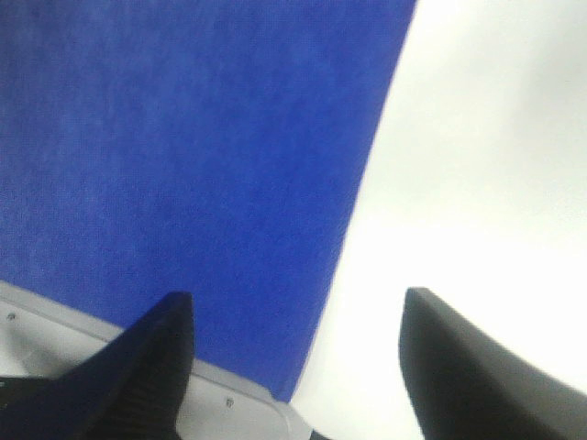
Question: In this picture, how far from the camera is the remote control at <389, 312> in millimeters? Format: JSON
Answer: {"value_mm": null}

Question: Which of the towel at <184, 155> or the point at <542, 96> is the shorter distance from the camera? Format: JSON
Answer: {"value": "point at <542, 96>"}

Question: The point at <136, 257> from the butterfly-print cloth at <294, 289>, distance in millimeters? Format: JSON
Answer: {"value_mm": null}

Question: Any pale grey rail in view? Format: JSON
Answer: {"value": true}

